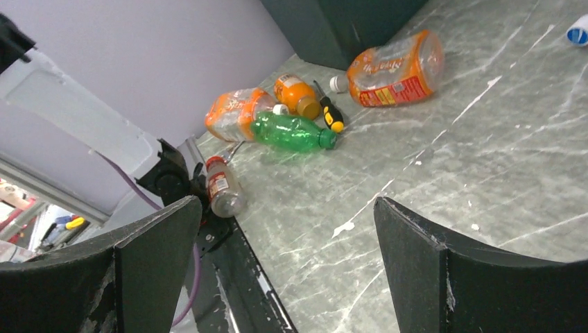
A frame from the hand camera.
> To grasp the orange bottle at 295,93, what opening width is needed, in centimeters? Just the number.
5.7
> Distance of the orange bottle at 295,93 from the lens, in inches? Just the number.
22.5
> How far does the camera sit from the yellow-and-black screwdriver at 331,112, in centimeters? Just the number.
51.8
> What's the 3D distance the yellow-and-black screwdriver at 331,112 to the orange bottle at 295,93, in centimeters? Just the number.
9.5
